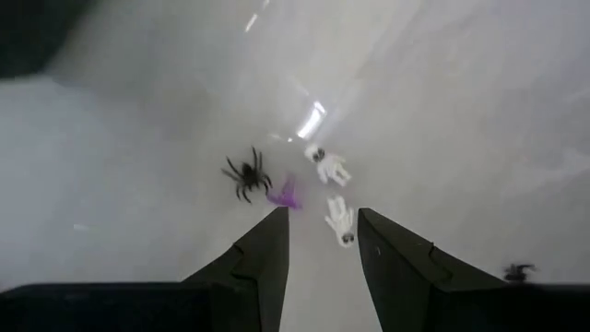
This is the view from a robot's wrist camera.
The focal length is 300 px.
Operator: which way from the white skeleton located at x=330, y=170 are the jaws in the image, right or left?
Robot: Left
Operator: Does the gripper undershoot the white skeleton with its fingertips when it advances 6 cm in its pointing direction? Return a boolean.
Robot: True
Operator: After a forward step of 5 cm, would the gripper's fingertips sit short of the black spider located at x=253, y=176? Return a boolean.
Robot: True
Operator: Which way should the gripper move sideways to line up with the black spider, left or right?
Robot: Left
